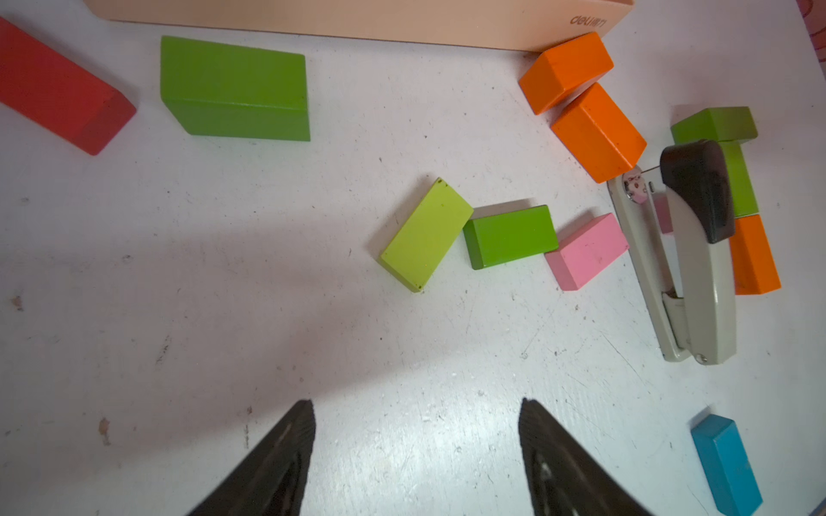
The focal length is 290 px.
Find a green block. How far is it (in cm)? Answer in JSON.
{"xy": [233, 90], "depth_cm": 13.2}
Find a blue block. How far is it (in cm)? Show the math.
Pixel: (718, 443)
Opposite edges: (705, 474), (747, 459)
Size in pixels = sqrt((747 - 705)^2 + (474 - 459)^2) = 45 px
True size ≈ 3.1 cm
Depth = focal length * true size / size in pixels = 290 * 3.1 / 45 = 20.0 cm
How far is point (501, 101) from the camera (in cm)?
21.4
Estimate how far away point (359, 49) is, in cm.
18.6
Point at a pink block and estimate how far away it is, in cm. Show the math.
Pixel: (595, 246)
Opposite edges: (574, 233), (601, 270)
Size in pixels = sqrt((601 - 574)^2 + (270 - 233)^2) = 46 px
True size ≈ 3.1 cm
Depth = focal length * true size / size in pixels = 290 * 3.1 / 46 = 19.5 cm
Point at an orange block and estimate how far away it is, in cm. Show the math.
Pixel: (577, 61)
Opposite edges: (550, 48), (576, 89)
Size in pixels = sqrt((576 - 550)^2 + (89 - 48)^2) = 49 px
True size ≈ 3.1 cm
Depth = focal length * true size / size in pixels = 290 * 3.1 / 49 = 18.3 cm
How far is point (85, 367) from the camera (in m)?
0.125
